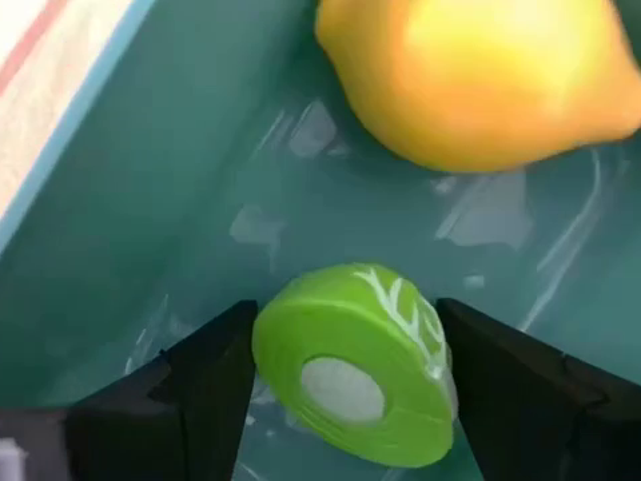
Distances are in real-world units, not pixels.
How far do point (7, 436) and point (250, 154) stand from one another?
0.082 m

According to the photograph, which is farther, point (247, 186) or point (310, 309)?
point (247, 186)

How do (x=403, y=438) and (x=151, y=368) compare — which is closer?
(x=151, y=368)

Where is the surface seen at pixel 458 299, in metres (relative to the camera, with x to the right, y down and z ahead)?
(0.036, 0.015, 0.114)

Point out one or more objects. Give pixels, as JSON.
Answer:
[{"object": "teal tub", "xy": [115, 241]}, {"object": "yellow lemon", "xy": [482, 74]}]

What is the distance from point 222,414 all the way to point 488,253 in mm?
76

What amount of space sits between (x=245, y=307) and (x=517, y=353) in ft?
0.184

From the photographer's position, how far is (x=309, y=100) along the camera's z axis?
0.351ft

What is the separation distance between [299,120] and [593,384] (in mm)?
80

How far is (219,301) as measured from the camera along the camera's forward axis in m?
0.112

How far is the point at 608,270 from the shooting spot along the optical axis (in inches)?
4.53

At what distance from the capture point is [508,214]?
112 mm

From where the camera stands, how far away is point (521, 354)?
0.245 ft

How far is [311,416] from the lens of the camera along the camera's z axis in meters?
0.097

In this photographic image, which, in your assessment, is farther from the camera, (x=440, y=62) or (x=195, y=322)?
(x=195, y=322)

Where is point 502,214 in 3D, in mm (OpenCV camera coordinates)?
(46, -7, 112)

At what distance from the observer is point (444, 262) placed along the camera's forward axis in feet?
0.370

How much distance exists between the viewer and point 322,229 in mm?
110
